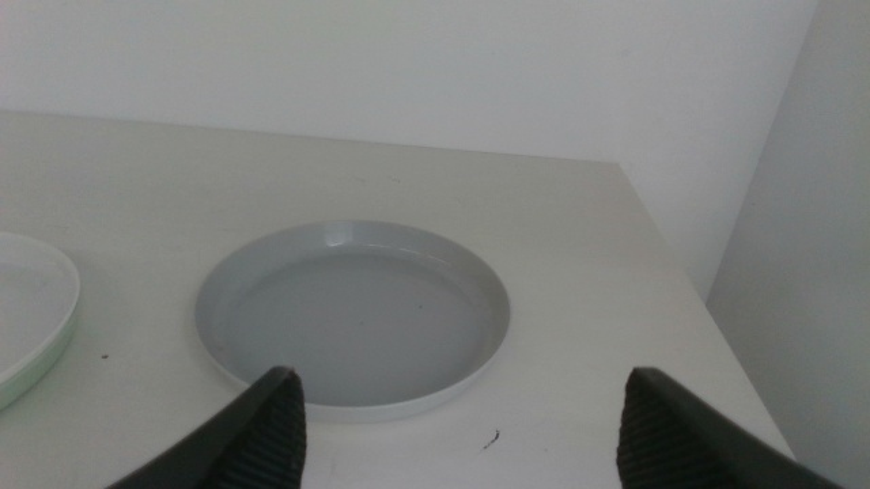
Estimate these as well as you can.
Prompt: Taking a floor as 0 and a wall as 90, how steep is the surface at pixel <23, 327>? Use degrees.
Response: 0 degrees

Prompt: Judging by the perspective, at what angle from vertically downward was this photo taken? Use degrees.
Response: 59 degrees

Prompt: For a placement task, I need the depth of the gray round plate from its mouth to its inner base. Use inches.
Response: 0.7 in

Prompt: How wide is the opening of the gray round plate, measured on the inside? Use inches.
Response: 7.1 in

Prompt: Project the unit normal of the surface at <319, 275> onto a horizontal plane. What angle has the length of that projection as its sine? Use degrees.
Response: 0 degrees

